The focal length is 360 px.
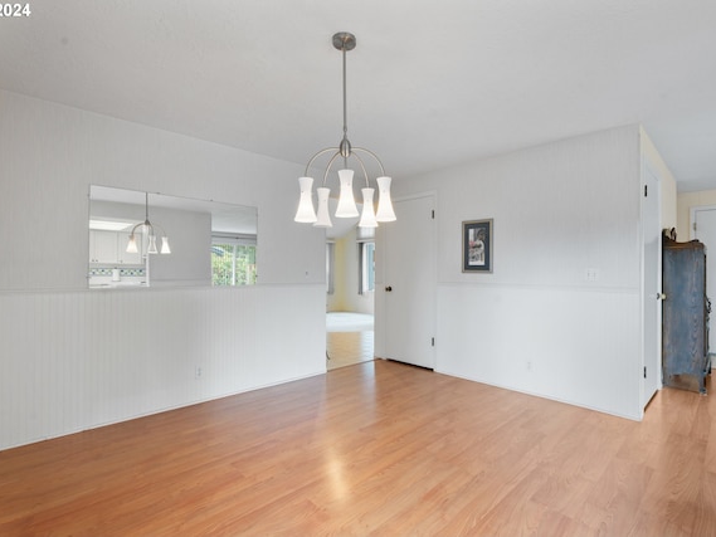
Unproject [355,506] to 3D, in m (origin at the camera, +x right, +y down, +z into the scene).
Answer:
(-0.01, 1.21, 1.86)

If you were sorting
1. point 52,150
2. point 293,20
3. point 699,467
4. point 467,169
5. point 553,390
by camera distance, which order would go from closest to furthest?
point 293,20, point 699,467, point 52,150, point 553,390, point 467,169

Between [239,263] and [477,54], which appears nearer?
[477,54]

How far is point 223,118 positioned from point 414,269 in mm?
2699

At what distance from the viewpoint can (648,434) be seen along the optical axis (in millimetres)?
2564

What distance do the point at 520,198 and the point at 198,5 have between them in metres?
3.03

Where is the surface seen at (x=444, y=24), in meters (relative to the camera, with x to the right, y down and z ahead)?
(0.43, -1.19, 1.76)

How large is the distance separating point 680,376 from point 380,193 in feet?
13.1

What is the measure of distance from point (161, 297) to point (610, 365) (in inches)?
153

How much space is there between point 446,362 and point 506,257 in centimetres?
143

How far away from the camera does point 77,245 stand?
2.85 metres

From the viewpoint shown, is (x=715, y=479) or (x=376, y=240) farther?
(x=376, y=240)

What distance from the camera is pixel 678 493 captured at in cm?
189

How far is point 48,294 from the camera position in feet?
8.93

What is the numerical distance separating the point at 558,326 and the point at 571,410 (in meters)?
0.73

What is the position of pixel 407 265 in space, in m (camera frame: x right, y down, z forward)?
(0.64, -0.03, 4.67)

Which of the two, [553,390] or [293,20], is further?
[553,390]

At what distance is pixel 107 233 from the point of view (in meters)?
3.00

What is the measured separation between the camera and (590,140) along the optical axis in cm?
306

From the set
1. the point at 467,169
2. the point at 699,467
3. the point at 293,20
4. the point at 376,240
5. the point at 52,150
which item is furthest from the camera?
the point at 376,240

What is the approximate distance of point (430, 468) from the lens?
85.9 inches

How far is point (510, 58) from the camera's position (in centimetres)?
201

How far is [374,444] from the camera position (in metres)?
2.51
